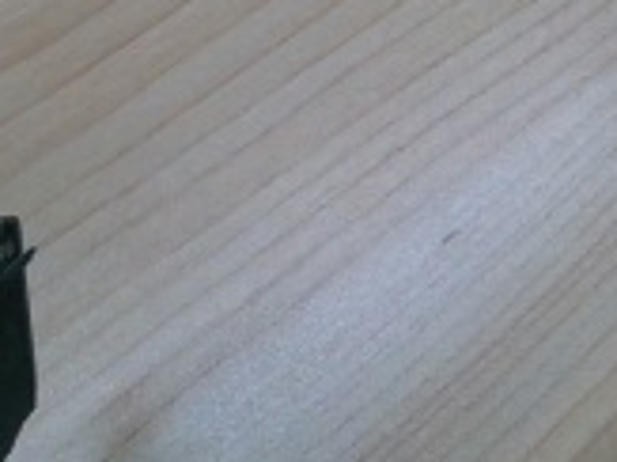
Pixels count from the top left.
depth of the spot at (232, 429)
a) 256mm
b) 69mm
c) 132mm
c
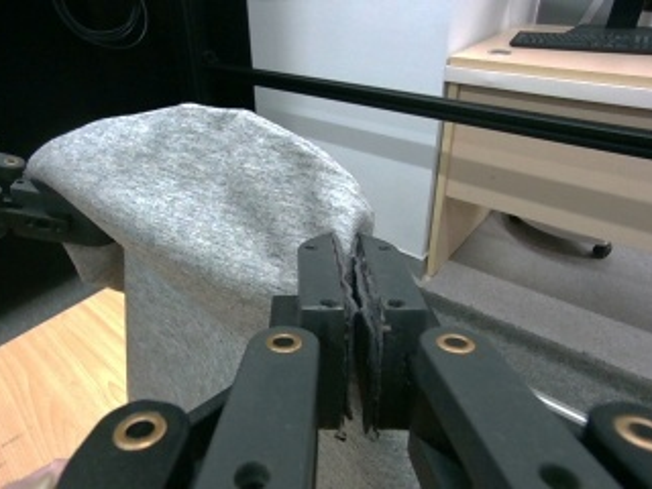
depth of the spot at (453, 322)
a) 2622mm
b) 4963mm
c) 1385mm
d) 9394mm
c
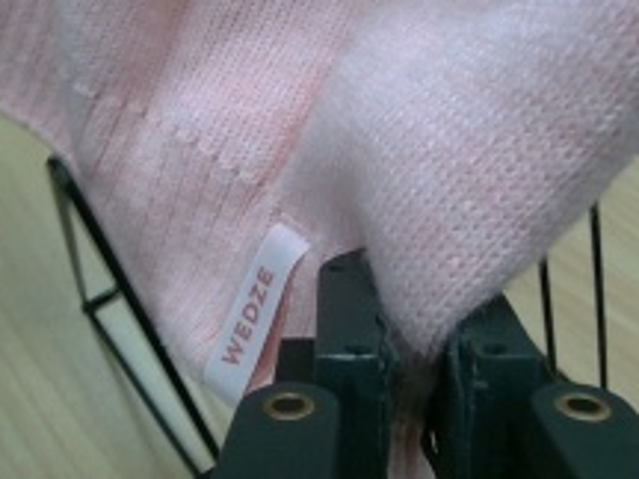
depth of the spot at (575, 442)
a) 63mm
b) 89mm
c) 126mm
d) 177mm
a
